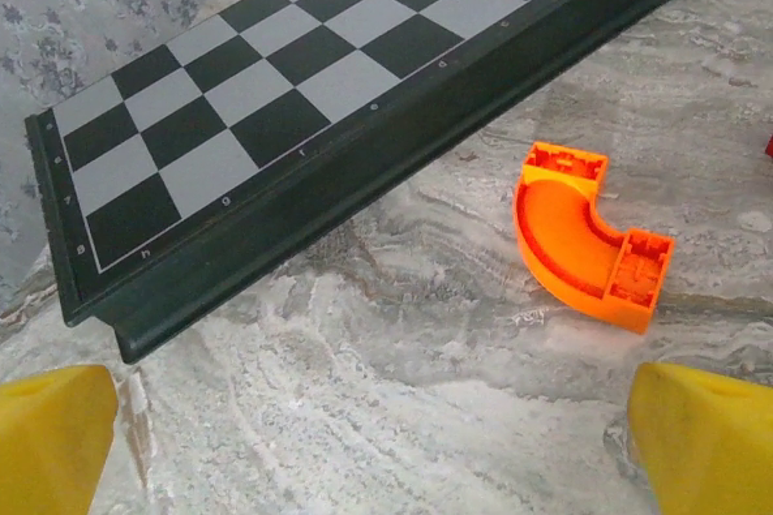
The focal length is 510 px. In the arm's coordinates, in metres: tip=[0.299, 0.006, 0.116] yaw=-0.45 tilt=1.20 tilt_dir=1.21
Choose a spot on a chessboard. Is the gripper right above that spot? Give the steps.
Chessboard: pixel (192, 170)
Where the gripper would land: (441, 513)
Gap right in the picture ≈ -0.099 m
Gap up in the picture ≈ 0.138 m
Picture right, in the arm's axes = (cos(yaw), sin(yaw)) = (cos(-0.45), sin(-0.45)) = (0.900, -0.435)
Picture up, in the arm's axes = (-sin(yaw), cos(yaw)) = (0.435, 0.900)
Move = gap right × picture right + gap up × picture up = -0.099 × (0.900, -0.435) + 0.138 × (0.435, 0.900) = (-0.029, 0.167) m
Goal = tip + move = (0.299, 0.006) + (-0.029, 0.167) = (0.270, 0.173) m
Length of the move = √((-0.029)² + 0.167²) = 0.169 m
Lined up (within 0.02 m)? 0.169 ≥ 0.02, so no
